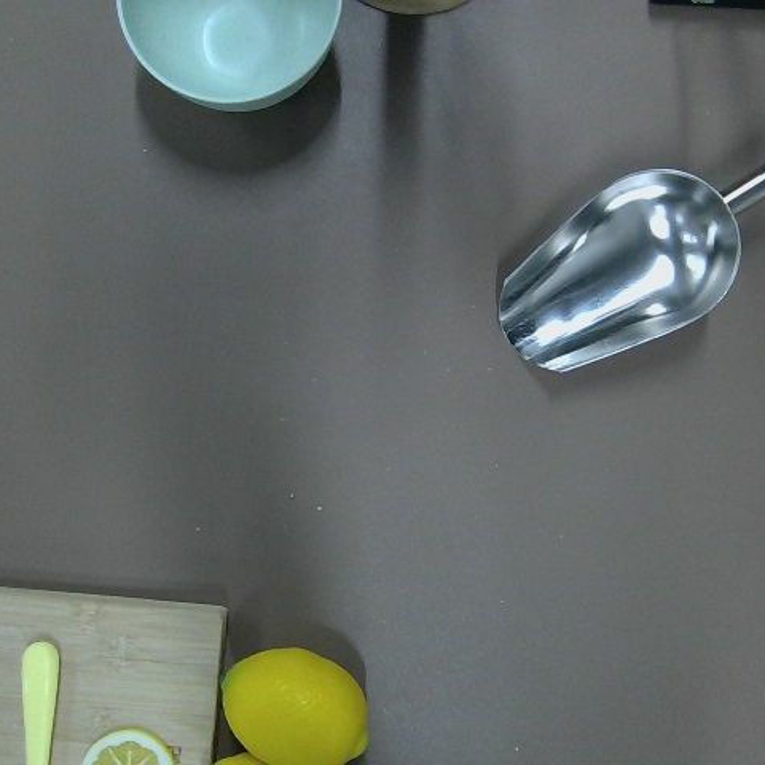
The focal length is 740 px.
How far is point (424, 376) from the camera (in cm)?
48.1
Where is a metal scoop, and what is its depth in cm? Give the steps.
Pixel: (639, 263)
Endpoints: (655, 169), (720, 298)
Size in the image = sqrt((720 - 655)^2 + (298 - 169)^2) = 144 px
Actual size ≈ 8.8 cm
Depth = focal length * actual size / size in the image = 740 * 8.8 / 144 = 45.2 cm
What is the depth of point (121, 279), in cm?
48.3
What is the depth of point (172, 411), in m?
0.48
